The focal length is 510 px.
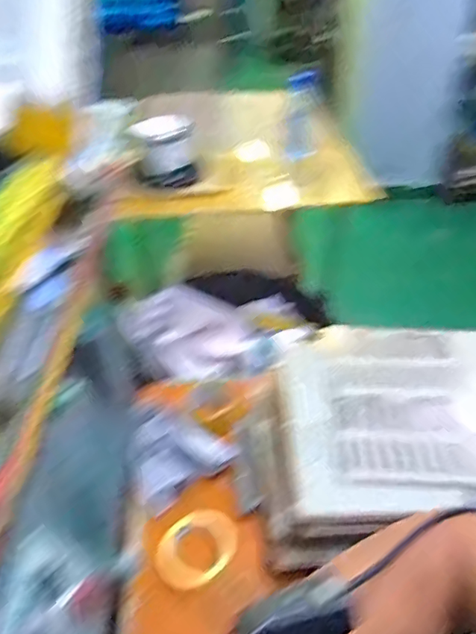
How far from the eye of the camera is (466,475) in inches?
27.30

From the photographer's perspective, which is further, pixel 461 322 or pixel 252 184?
pixel 461 322

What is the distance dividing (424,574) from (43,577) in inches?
15.37

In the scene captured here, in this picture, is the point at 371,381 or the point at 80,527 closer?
the point at 80,527

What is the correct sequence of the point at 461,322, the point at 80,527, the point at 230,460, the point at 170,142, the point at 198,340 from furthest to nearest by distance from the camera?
the point at 461,322
the point at 170,142
the point at 198,340
the point at 230,460
the point at 80,527

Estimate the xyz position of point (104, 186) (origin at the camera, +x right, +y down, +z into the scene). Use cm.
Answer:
(-35.0, -34.0, 132.7)

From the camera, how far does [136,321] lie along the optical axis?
115.5 cm

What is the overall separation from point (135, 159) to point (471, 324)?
187.6 cm

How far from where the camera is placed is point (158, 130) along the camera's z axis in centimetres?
132.0

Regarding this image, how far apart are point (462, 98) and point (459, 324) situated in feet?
3.619

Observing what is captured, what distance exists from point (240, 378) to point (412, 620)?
0.774m

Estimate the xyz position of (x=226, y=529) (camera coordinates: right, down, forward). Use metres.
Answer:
(-0.017, 0.305, 0.727)

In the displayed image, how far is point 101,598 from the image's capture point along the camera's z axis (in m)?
0.603

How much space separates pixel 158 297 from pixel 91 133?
0.589 meters

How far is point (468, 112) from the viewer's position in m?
2.533

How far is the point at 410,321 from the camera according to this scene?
2.551 metres

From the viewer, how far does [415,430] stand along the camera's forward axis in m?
0.743

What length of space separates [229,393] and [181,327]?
21.2 cm

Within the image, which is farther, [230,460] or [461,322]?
[461,322]

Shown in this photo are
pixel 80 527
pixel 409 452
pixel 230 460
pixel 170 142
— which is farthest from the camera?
pixel 170 142

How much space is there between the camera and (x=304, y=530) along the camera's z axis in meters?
0.637

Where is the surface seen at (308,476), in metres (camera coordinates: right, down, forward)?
(0.095, 0.216, 0.685)

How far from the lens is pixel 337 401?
79.5 centimetres
